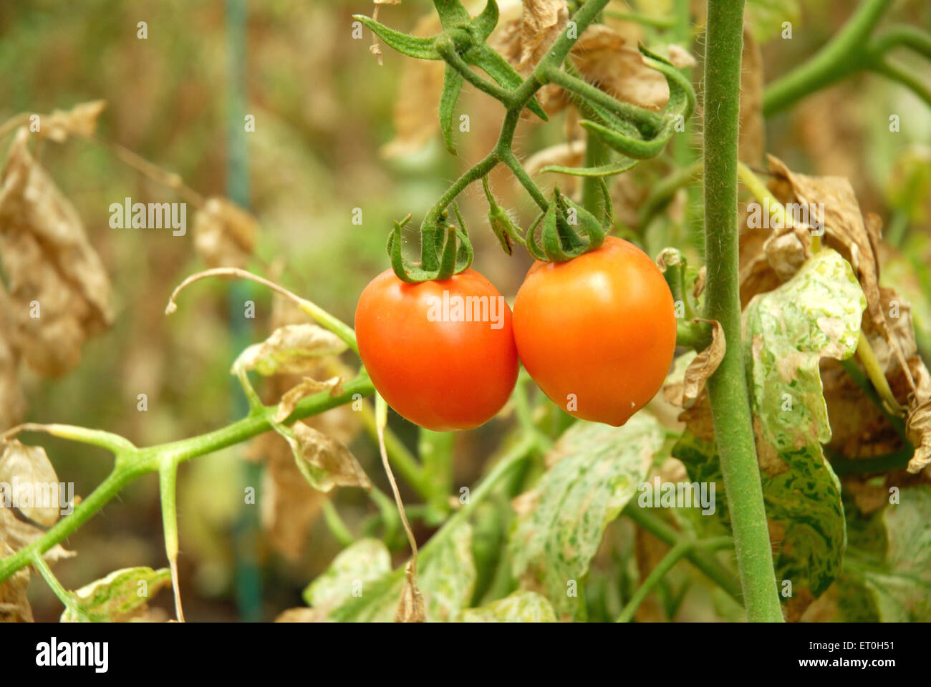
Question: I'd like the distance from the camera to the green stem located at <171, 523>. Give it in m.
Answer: about 0.338 m

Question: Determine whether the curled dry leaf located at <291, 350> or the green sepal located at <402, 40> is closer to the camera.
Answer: the green sepal

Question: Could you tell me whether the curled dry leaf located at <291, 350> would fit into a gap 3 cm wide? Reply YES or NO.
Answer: YES

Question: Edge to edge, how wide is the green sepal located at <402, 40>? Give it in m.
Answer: about 0.004 m

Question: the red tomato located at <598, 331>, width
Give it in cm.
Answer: about 3.7 cm

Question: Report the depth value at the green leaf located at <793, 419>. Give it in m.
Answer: about 0.313 m

